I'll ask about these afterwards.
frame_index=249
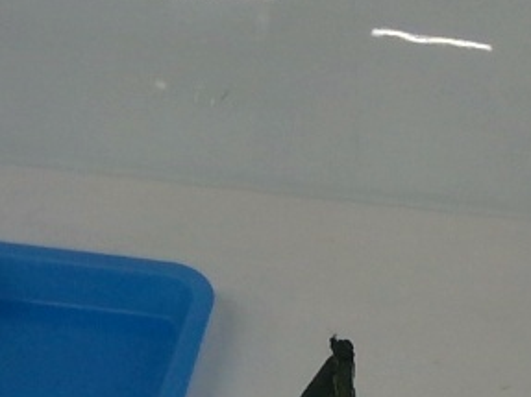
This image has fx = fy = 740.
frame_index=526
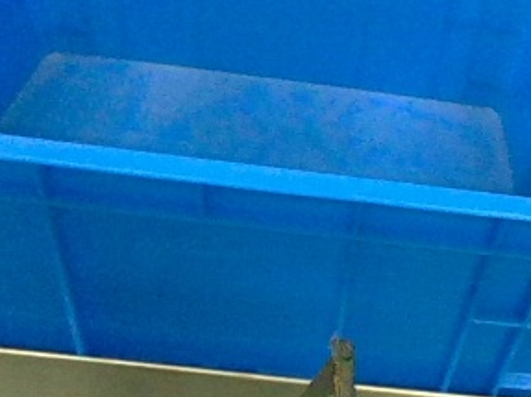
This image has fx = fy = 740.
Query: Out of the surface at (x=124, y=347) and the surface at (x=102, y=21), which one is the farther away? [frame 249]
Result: the surface at (x=102, y=21)
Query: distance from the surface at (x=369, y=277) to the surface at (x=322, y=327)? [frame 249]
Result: 69 millimeters
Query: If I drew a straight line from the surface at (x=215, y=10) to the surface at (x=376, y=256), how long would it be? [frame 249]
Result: 242 millimeters
